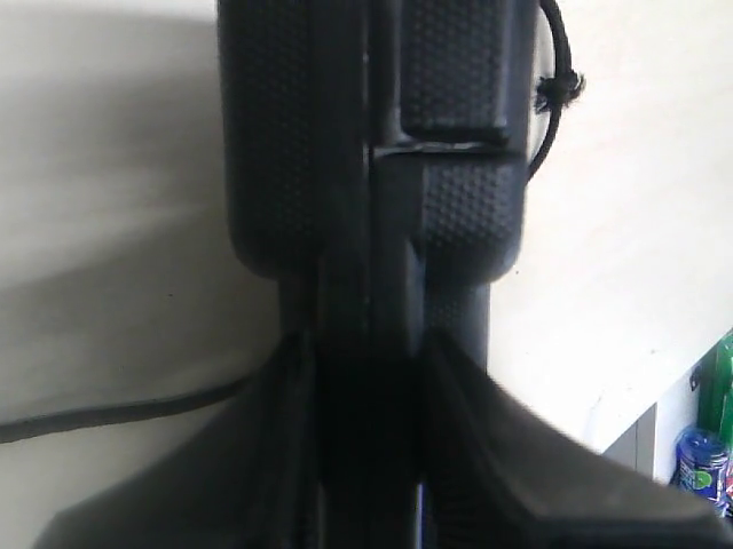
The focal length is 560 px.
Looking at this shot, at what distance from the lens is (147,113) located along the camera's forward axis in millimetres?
242

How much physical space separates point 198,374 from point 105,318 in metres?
0.05

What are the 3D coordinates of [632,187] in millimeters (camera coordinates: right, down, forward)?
(246, -57, 520)

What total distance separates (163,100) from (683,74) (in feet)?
1.67

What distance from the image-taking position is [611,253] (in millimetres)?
513

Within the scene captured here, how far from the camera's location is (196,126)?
0.26 metres

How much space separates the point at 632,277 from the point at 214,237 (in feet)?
1.41

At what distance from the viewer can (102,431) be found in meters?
0.25

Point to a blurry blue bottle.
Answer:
(701, 463)

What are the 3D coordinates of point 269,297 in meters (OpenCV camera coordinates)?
(-0.049, 0.025, 0.292)

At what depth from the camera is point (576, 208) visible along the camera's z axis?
0.47m

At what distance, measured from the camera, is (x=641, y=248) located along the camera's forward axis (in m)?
0.55

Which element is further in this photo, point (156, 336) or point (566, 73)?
point (566, 73)

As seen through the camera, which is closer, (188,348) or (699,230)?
(188,348)

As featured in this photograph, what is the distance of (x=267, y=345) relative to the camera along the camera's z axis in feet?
0.96

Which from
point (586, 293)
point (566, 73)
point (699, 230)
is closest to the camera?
point (566, 73)

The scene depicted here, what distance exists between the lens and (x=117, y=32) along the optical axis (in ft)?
0.76

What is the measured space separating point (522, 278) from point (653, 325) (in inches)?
9.43
